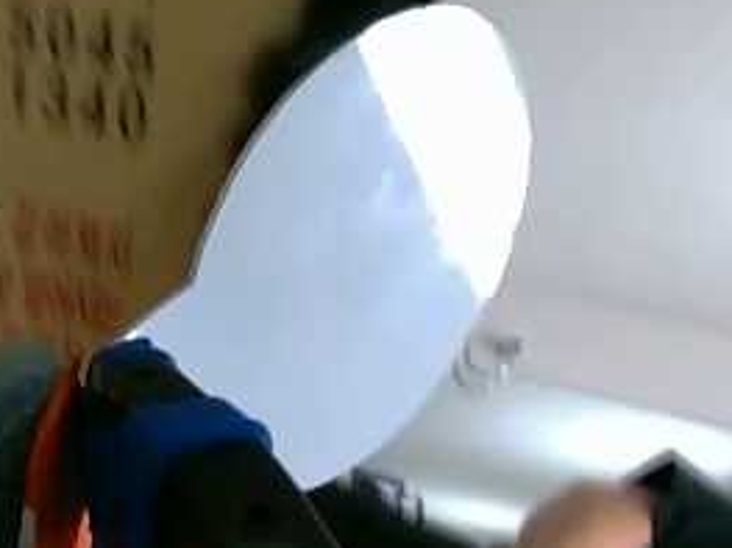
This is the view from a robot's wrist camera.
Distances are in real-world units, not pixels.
* **distance from point (20, 465) to point (647, 337):** 2.69 m
* **distance from point (616, 340) to point (577, 271):** 0.23 m
* **distance from point (535, 210) to point (597, 76):** 0.54 m
